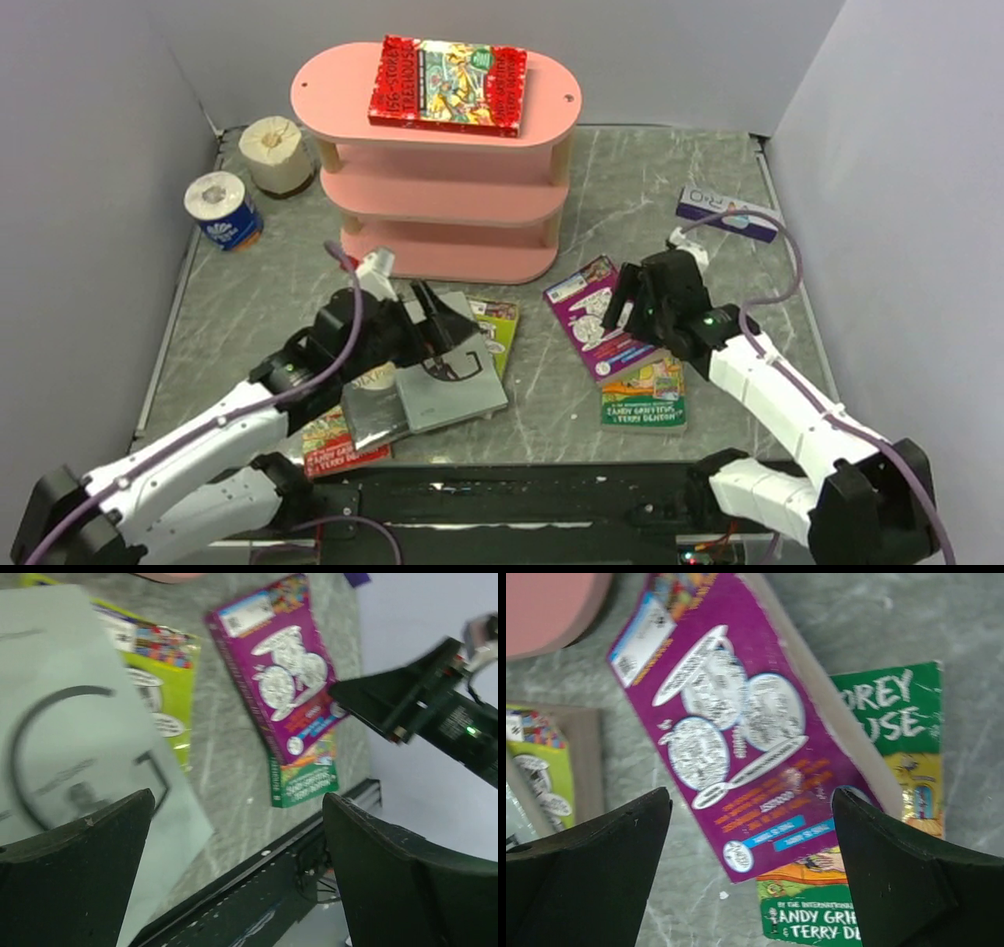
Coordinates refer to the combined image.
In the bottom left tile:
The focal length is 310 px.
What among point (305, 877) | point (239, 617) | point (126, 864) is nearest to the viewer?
point (126, 864)

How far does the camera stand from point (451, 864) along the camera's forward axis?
6.4 cm

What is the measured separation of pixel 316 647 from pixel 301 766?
6.36 inches

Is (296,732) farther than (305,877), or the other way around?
(305,877)

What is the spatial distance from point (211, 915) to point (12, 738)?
0.276m

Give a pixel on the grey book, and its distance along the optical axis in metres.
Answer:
(70,751), 0.181 metres

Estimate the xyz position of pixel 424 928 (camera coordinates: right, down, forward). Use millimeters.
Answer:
(39, 36, 66)

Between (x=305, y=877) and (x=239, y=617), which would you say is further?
(x=305, y=877)

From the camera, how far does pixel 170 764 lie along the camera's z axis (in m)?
0.245

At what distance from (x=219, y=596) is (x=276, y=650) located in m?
0.088

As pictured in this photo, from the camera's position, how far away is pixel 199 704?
0.328 metres

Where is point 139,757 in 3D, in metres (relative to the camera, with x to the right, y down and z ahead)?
(-0.079, -0.003, 0.221)

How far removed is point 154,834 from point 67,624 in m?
0.151

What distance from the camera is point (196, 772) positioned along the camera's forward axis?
327 millimetres

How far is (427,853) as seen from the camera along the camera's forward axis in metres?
0.076

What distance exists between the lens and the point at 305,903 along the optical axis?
49.2 cm

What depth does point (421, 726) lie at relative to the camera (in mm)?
313

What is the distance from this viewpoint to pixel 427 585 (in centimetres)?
60.4
